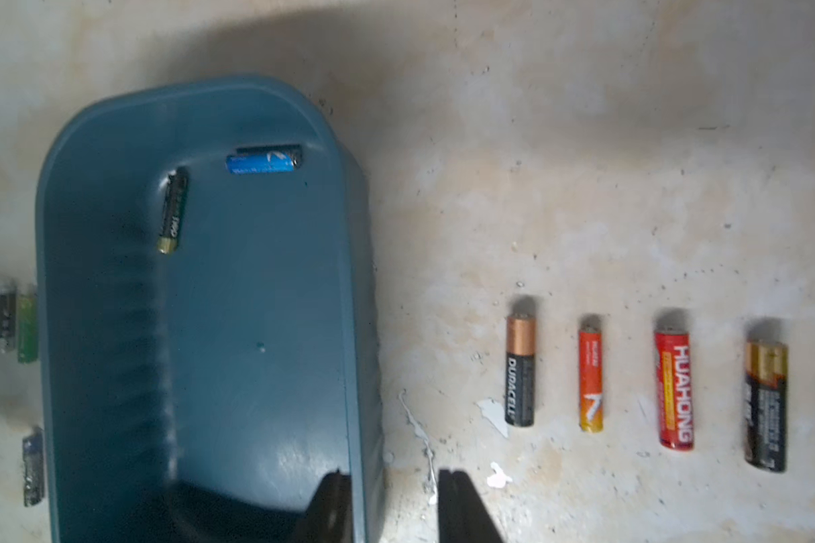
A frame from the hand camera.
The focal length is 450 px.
Input: How far does the TCP still need to travel forward to reach the level of the black battery at 765,354 in cm?
Output: about 8.6 cm
Input: For alignment with the black battery at 765,354, is a left correction of the hand required?
Output: no
Input: Determine whether the blue battery at 255,159 is within 33 cm of the end-effector fingertips.
Output: yes
Input: Depth estimate for the orange battery at 591,332, please. Report lengths in cm.
Output: about 20.5 cm
Input: Looking at this frame, should the TCP go left to align with the orange battery at 591,332?
Output: no
